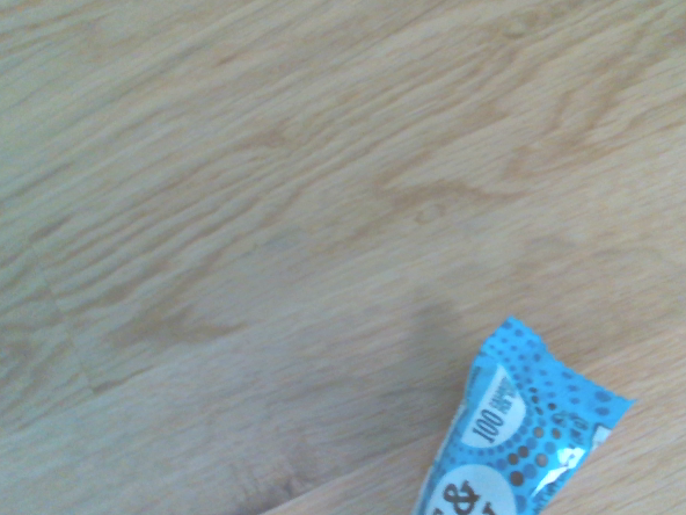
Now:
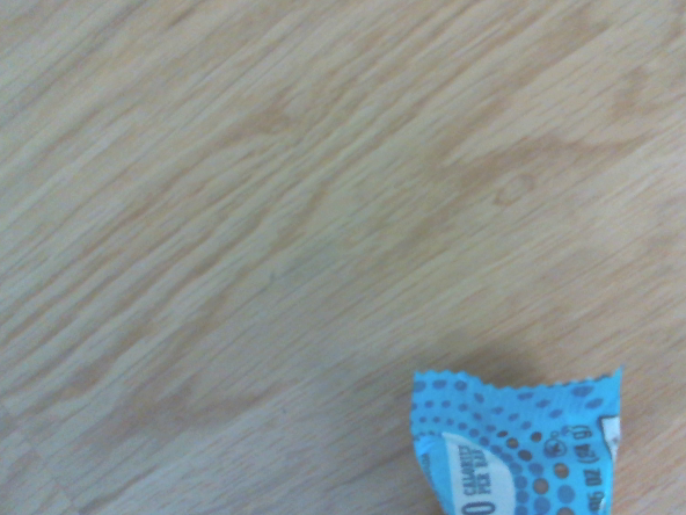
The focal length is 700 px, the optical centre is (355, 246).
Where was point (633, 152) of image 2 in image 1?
[514, 201]
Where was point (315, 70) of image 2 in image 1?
[309, 111]
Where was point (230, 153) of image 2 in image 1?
[241, 157]
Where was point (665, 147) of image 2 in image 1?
[537, 202]
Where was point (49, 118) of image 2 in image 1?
[124, 114]
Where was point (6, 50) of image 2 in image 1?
[103, 64]
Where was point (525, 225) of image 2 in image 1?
[434, 239]
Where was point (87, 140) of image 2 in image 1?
[147, 133]
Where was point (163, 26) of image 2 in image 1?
[212, 65]
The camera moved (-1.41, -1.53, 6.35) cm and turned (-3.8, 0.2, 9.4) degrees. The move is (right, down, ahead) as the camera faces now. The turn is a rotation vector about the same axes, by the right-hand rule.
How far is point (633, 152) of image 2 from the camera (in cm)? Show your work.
In image 1: (514, 201)
Lens distortion: small
Corrected for the turn = (514, 201) rotated by (3.8, -0.2, -9.4) degrees = (499, 129)
Parallax in x = 499 − 633 = -134 px
Pixels from centre = 499 − 355 = 144 px
Depth = (focal length × move right − pixels from centre × move ahead) / parallax = (700 × (-1.41) − 144 × 6.35) / (-134) = (-987 − 914.4) / (-134) = -1901.4 / (-134) = 14.2 cm
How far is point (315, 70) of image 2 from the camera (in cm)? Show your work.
In image 1: (309, 111)
Lens distortion: small
Corrected for the turn = (309, 111) rotated by (3.8, -0.2, -9.4) degrees = (280, 72)
Parallax in x = 280 − 315 = -35 px
Pixels from centre = 280 − 355 = -75 px
Depth = (focal length × move right − pixels from centre × move ahead) / parallax = (700 × (-1.41) − (-75) × 6.35) / (-35) = (-987 − (-476.25)) / (-35) = -510.75 / (-35) = 14.6 cm
